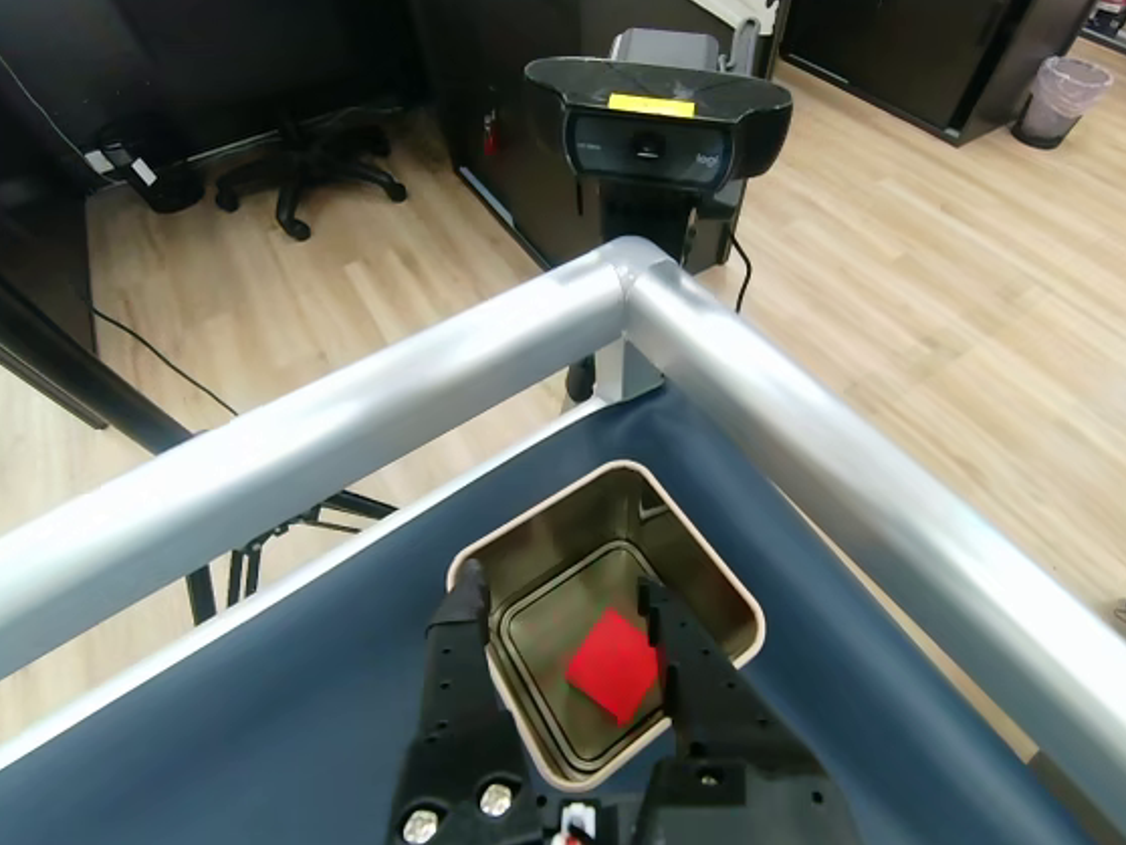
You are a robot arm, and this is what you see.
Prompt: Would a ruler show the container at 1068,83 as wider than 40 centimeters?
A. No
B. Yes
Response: A.

